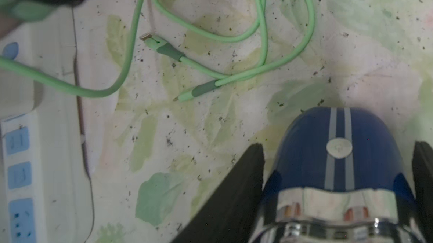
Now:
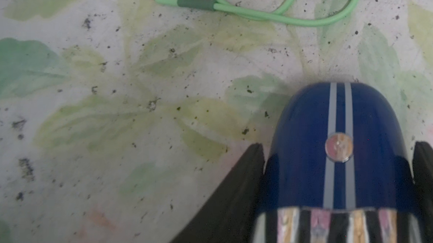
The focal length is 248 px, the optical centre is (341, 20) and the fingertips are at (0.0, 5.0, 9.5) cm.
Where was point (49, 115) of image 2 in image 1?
[189, 211]
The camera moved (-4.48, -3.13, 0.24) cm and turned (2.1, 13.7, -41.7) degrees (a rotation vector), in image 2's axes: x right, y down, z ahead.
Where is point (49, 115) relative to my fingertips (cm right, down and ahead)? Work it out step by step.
Same point in image 1: (189, 211)
Lens distortion: small, but non-square pixels can throw off triangulation
Depth ≈ 12.7 cm
Right of the camera ≈ -15.0 cm
Down from the camera ≈ 4.6 cm
From the fingertips = (right, down, depth) - fingertips = (-15.0, 4.6, 12.7) - (0.0, 5.0, 9.5) = (-15.0, -0.4, 3.2) cm
Would the fingertips close on that exact spot? no
